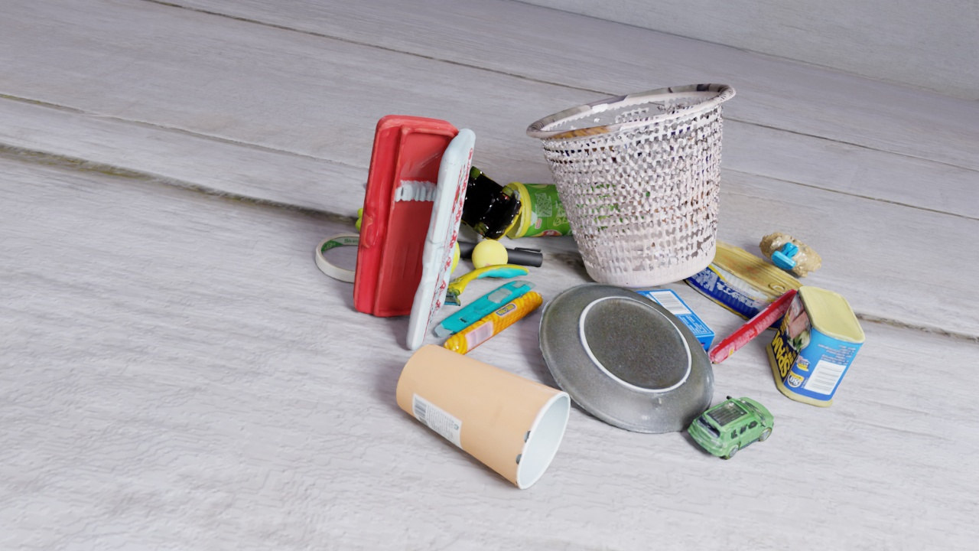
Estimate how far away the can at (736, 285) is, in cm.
85.1
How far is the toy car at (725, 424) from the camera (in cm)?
62.4
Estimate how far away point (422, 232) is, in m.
0.58
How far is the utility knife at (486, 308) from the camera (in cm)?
72.9
